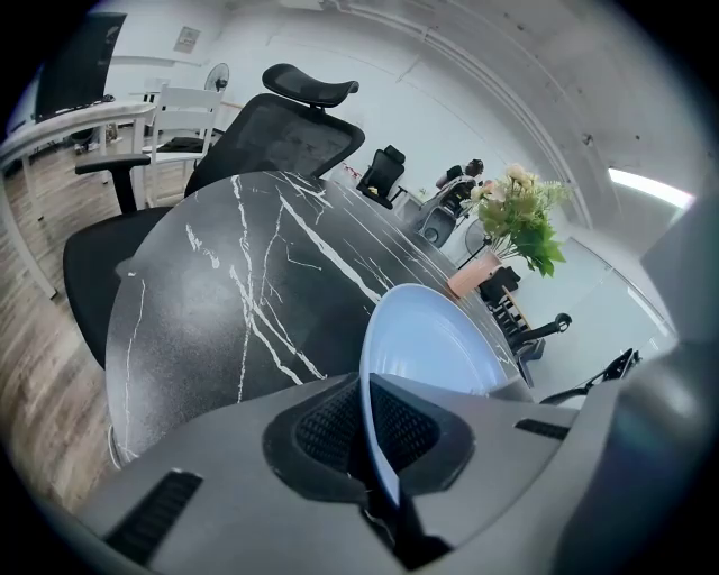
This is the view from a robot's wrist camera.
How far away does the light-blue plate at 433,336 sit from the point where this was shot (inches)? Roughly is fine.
8 inches

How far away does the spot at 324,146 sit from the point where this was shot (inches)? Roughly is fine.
17 inches

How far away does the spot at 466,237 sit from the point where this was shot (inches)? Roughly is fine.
95 inches

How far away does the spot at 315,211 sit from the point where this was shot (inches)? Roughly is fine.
10 inches

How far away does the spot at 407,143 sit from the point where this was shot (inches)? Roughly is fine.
79 inches

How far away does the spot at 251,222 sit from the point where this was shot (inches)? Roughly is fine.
6 inches

